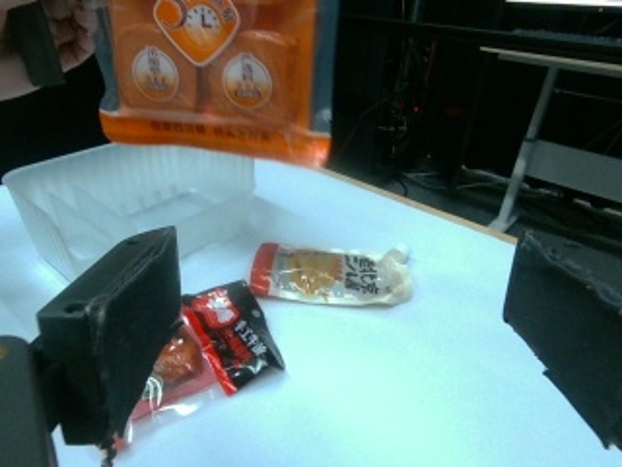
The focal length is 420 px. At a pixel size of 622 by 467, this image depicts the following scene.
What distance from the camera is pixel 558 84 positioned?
167.4cm

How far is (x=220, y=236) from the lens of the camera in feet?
1.62

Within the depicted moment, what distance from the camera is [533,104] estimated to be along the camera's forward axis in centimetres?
188.8

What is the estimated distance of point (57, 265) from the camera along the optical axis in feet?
1.35

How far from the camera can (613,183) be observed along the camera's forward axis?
5.161 ft

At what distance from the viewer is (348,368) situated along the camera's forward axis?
13.63 inches

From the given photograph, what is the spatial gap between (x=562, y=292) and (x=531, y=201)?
2.21 meters

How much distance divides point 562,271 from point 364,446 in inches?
10.02

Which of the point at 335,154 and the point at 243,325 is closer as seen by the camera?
the point at 243,325

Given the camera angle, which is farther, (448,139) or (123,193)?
(448,139)

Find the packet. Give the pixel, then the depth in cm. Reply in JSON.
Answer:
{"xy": [230, 337], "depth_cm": 34.9}

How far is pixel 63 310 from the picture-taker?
0.06 m

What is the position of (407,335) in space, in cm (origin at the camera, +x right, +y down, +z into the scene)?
(8.6, 9.2, 38.1)

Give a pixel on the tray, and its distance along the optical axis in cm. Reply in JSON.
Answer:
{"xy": [131, 205], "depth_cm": 53.0}

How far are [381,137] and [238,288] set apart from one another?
1.68 metres

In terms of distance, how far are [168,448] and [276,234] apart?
10.96 inches

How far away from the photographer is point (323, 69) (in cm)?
27.6

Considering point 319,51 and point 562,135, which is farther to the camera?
point 562,135

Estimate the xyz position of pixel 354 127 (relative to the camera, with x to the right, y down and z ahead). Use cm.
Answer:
(17.9, -43.6, 174.4)
